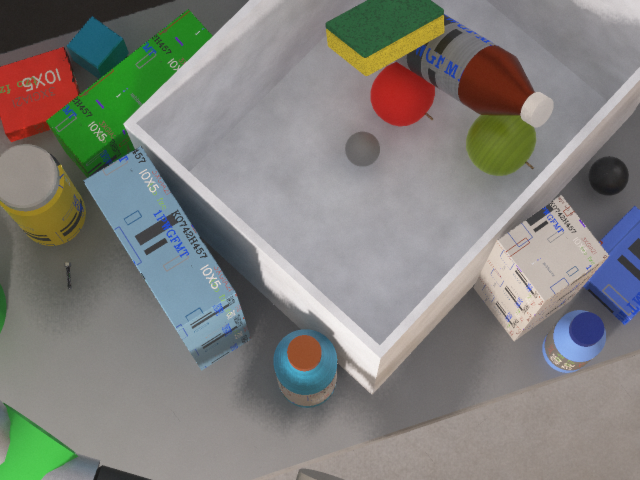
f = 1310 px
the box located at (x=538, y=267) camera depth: 1.12 m
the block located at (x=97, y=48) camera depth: 1.34 m
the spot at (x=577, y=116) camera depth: 1.36 m
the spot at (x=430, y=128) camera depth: 1.35 m
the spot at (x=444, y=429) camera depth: 2.12 m
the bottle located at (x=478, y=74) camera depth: 1.21 m
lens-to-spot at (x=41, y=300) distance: 1.31 m
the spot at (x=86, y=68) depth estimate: 1.37 m
